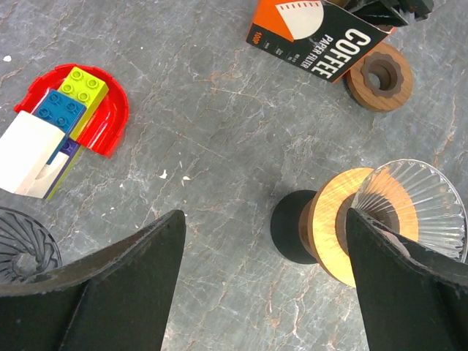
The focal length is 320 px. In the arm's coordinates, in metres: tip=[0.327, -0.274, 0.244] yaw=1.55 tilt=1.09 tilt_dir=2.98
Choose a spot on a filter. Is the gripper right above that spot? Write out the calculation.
Filter: pixel (303, 20)
Spot straight below the gripper: (215, 228)
Error right in the image ≈ 0.080 m
Error up in the image ≈ 0.222 m
Image right, in the arm's axes = (cos(yaw), sin(yaw)) = (cos(1.55), sin(1.55)) = (0.021, 1.000)
Image up, in the arm's axes = (-sin(yaw), cos(yaw)) = (-1.000, 0.021)
Move = error right · image right + error up · image up = 0.080 · (0.021, 1.000) + 0.222 · (-1.000, 0.021) = (-0.220, 0.085) m
Goal = tip + move = (0.327, -0.274) + (-0.220, 0.085) = (0.107, -0.189) m
Distance to move = √((-0.220)² + 0.085²) = 0.236 m
Lined up (within 0.02 m)? 0.236 ≥ 0.02, so no
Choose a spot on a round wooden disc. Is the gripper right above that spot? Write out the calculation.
Round wooden disc: pixel (380, 104)
Spot straight below the gripper: (215, 228)
Error right in the image ≈ 0.215 m
Error up in the image ≈ 0.164 m
Image right, in the arm's axes = (cos(yaw), sin(yaw)) = (cos(1.55), sin(1.55)) = (0.021, 1.000)
Image up, in the arm's axes = (-sin(yaw), cos(yaw)) = (-1.000, 0.021)
Move = error right · image right + error up · image up = 0.215 · (0.021, 1.000) + 0.164 · (-1.000, 0.021) = (-0.159, 0.218) m
Goal = tip + move = (0.327, -0.274) + (-0.159, 0.218) = (0.168, -0.056) m
Distance to move = √((-0.159)² + 0.218²) = 0.270 m
Lined up (within 0.02 m)? 0.270 ≥ 0.02, so no
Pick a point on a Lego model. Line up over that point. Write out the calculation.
Lego model: pixel (72, 110)
Spot straight below the gripper: (215, 228)
Error right in the image ≈ -0.140 m
Error up in the image ≈ 0.105 m
Image right, in the arm's axes = (cos(yaw), sin(yaw)) = (cos(1.55), sin(1.55)) = (0.021, 1.000)
Image up, in the arm's axes = (-sin(yaw), cos(yaw)) = (-1.000, 0.021)
Move = error right · image right + error up · image up = -0.140 · (0.021, 1.000) + 0.105 · (-1.000, 0.021) = (-0.108, -0.138) m
Goal = tip + move = (0.327, -0.274) + (-0.108, -0.138) = (0.219, -0.412) m
Distance to move = √((-0.108)² + (-0.138)²) = 0.175 m
Lined up to begin with (within 0.02 m)? 0.175 ≥ 0.02, so no
